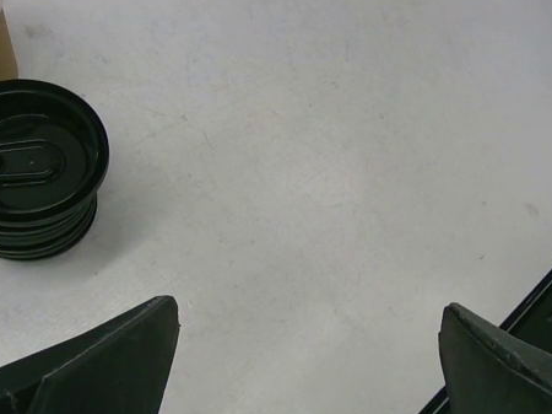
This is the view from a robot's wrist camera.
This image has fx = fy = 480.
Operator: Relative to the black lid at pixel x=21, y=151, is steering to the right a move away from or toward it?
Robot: away from
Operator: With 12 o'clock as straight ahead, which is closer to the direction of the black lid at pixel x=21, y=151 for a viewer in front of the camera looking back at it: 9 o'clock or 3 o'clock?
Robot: 3 o'clock
